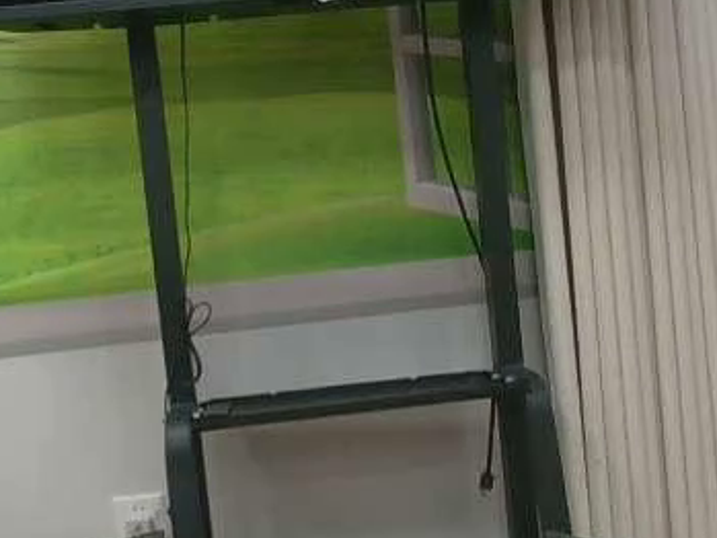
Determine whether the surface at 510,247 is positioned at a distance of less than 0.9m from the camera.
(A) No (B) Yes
(A) No
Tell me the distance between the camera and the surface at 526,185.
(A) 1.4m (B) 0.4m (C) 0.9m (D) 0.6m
(A) 1.4m
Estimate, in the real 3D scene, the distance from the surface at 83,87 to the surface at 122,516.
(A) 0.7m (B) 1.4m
(A) 0.7m
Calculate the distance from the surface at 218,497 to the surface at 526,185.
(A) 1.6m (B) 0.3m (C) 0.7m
(C) 0.7m
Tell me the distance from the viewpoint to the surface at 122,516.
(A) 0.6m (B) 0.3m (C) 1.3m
(C) 1.3m
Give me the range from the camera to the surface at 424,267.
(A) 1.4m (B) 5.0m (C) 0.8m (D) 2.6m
(A) 1.4m
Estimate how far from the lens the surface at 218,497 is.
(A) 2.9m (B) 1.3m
(B) 1.3m
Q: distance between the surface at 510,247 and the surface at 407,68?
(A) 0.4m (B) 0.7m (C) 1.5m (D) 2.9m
(A) 0.4m
